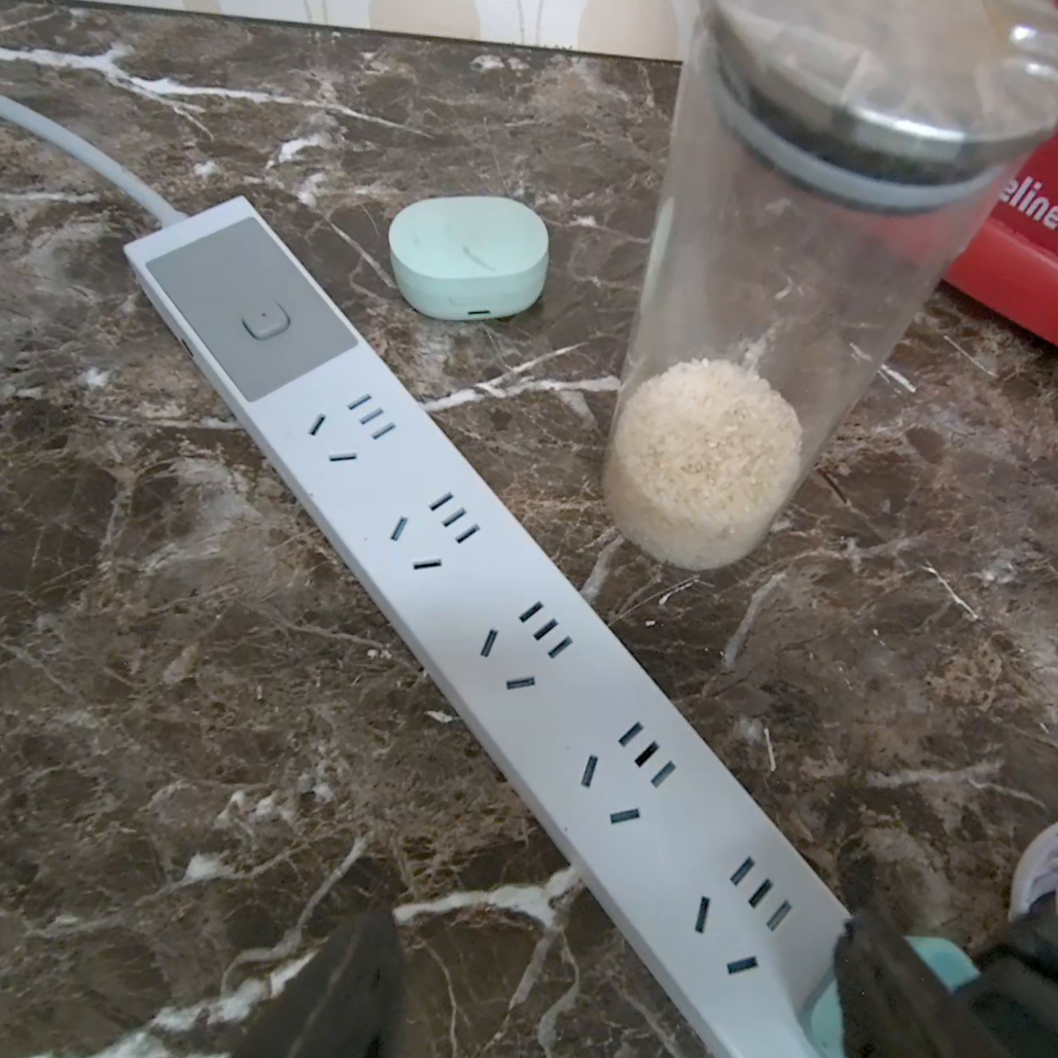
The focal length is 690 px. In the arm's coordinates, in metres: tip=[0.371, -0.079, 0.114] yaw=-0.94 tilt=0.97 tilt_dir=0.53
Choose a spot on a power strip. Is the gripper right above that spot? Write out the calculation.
Power strip: pixel (694, 870)
Spot straight below the gripper: (557, 952)
Error right in the image ≈ 0.031 m
Error up in the image ≈ 0.017 m
Image right, in the arm's axes = (cos(yaw), sin(yaw)) = (cos(-0.94), sin(-0.94)) = (0.590, -0.808)
Image up, in the arm's axes = (-sin(yaw), cos(yaw)) = (0.808, 0.590)
Move = error right × image right + error up × image up = 0.031 × (0.590, -0.808) + 0.017 × (0.808, 0.590) = (0.032, -0.015) m
New position = tip + move = (0.371, -0.079) + (0.032, -0.015) = (0.403, -0.094) m
Length of the move = √(0.032² + (-0.015)²) = 0.035 m
Lined up (within 0.02 m)? 0.035 ≥ 0.02, so no
